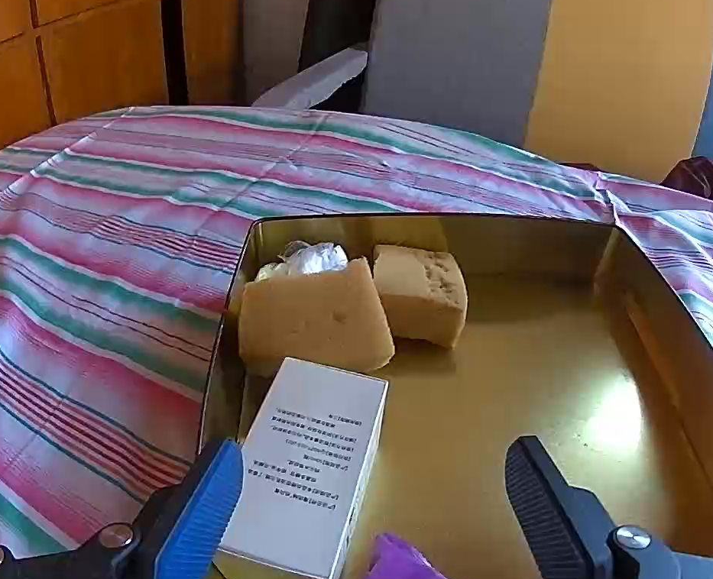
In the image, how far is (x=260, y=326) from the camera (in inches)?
9.10

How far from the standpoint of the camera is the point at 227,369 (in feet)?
0.730

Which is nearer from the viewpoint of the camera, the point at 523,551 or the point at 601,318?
the point at 523,551

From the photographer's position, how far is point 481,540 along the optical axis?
0.196 m

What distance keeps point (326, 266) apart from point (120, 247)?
199mm

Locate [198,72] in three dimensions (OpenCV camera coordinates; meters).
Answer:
(-0.423, -0.580, 1.110)

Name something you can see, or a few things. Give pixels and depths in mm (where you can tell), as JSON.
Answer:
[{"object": "gold tray", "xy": [536, 393], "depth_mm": 264}, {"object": "clear crinkled wrapper", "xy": [309, 260]}, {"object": "white box", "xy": [306, 462], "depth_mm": 172}]

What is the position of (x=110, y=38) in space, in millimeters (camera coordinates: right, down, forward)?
(-531, -546, 808)

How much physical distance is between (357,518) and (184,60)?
1.174 meters

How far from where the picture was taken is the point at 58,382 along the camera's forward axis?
25.8 centimetres

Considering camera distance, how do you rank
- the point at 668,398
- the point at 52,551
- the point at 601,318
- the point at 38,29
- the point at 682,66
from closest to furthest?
the point at 52,551 < the point at 668,398 < the point at 601,318 < the point at 38,29 < the point at 682,66

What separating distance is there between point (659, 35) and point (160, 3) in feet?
3.662

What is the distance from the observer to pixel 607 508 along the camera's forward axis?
203mm

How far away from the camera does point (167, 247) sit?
36.8 cm

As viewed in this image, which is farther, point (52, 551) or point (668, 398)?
point (668, 398)

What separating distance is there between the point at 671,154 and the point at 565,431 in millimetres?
880

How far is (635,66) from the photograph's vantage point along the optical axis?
2.514 ft

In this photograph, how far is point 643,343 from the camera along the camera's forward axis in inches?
11.23
